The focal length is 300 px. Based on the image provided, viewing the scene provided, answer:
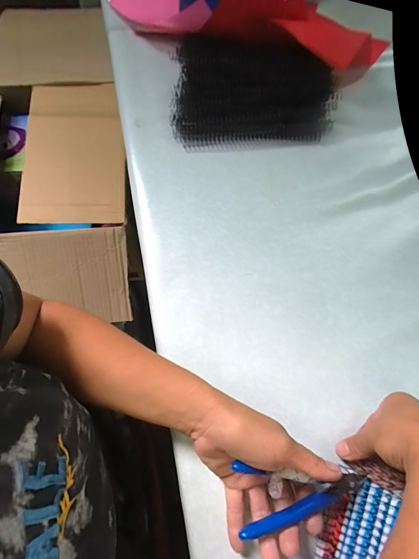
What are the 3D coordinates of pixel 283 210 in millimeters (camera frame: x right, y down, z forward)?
(98, -92, 401)

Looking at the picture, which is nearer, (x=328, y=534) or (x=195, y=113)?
(x=328, y=534)

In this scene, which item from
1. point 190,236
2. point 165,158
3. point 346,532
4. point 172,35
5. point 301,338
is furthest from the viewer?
point 172,35

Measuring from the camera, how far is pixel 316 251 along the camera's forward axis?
1.244ft

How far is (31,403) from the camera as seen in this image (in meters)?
0.206

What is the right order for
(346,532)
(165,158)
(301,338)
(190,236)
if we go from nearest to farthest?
(346,532)
(301,338)
(190,236)
(165,158)

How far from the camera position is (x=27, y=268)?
0.517 metres

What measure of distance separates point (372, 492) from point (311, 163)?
38.1cm

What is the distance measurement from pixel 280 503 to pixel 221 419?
0.104m

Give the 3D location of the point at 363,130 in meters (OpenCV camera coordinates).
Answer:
(0.225, -0.219, 0.443)

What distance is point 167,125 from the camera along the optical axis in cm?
43.1

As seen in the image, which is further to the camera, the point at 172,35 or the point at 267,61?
the point at 172,35

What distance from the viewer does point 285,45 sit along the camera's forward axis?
1.405 ft

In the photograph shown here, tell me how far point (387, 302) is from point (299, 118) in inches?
10.96

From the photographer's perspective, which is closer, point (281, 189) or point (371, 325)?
point (371, 325)

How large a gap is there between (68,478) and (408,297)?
1.267ft

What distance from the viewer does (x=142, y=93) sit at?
1.470 ft

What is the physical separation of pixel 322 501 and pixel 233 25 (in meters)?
0.589

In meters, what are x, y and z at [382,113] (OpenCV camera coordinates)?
(0.259, -0.248, 0.453)

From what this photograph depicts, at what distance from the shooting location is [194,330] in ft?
1.112

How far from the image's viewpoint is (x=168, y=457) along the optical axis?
392 millimetres

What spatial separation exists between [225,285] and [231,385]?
11.3 cm

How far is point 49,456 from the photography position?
19.8cm
